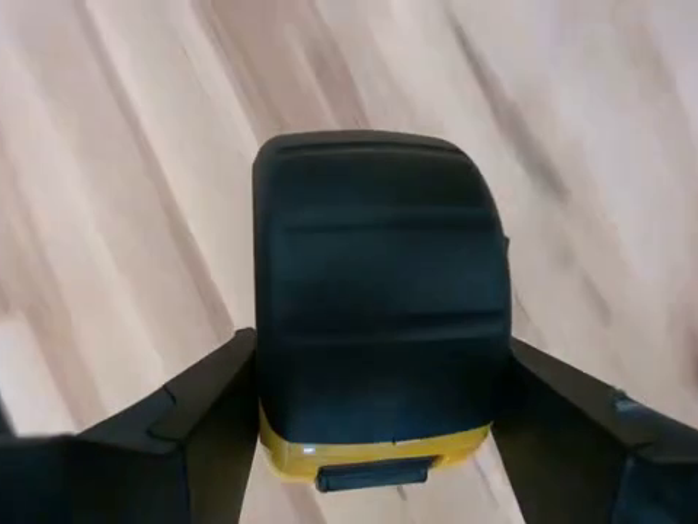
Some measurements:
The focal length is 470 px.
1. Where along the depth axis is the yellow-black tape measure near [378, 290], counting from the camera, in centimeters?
roughly 8.3 cm
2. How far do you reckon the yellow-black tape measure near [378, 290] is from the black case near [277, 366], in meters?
roughly 0.022 m
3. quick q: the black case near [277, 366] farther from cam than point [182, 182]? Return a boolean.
false
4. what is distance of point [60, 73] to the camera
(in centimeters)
roughly 22.9 cm
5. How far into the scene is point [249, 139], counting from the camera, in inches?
roughly 8.7 in
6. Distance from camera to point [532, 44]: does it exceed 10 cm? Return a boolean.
true
